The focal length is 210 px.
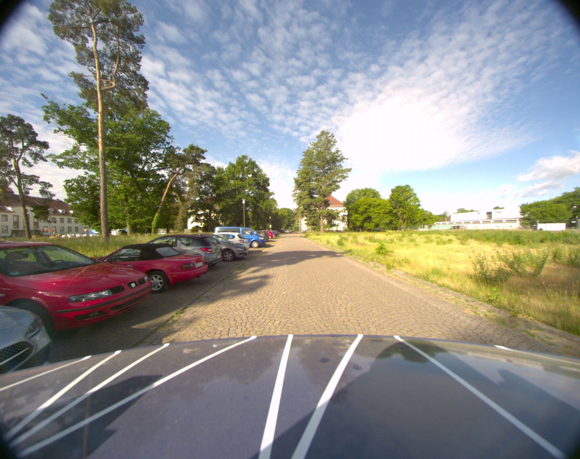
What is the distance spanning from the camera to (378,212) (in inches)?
2303

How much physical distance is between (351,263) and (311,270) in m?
2.88

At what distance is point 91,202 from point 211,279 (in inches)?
2660

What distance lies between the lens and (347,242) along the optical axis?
65.3 ft

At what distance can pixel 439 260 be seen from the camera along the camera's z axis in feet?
29.9

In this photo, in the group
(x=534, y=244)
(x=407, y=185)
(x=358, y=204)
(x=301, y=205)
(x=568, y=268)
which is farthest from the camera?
(x=358, y=204)

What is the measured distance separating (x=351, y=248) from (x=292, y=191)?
5073 cm

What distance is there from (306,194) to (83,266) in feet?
187

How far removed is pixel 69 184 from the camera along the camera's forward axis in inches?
2110

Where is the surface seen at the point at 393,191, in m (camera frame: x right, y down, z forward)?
(25.03, -9.05, 49.50)

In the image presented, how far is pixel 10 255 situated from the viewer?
11.6 feet

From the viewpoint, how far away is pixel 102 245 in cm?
1227

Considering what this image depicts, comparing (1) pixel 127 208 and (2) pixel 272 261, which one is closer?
(2) pixel 272 261

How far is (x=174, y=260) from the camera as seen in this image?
6.14 metres

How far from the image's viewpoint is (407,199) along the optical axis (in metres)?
50.6

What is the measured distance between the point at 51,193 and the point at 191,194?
2428 cm

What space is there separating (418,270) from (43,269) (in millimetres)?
10315

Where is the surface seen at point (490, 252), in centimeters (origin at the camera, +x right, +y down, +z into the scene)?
(1242, 143, 1263)

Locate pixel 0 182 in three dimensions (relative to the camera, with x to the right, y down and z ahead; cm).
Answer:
(-4715, -766, 3410)

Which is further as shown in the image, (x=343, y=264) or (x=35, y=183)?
(x=35, y=183)

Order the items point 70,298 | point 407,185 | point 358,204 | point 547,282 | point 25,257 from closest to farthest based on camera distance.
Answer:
point 70,298 → point 25,257 → point 547,282 → point 407,185 → point 358,204

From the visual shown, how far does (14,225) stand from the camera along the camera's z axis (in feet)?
239

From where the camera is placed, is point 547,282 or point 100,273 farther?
point 547,282
